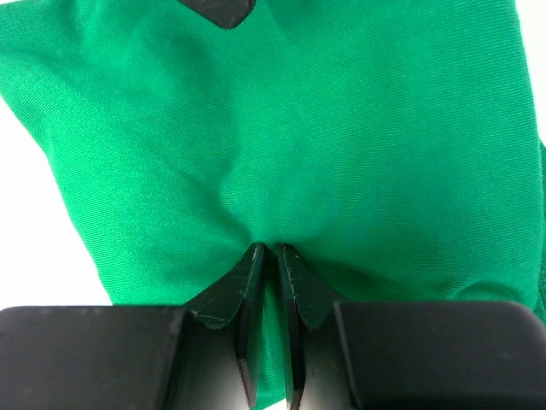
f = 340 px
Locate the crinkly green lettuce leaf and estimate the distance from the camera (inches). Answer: This photo doesn't show any crinkly green lettuce leaf.
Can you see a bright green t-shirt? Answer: Yes
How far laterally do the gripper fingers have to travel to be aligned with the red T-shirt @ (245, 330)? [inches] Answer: I don't see a red T-shirt.
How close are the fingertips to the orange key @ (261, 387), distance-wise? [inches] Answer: There isn't an orange key in this view.
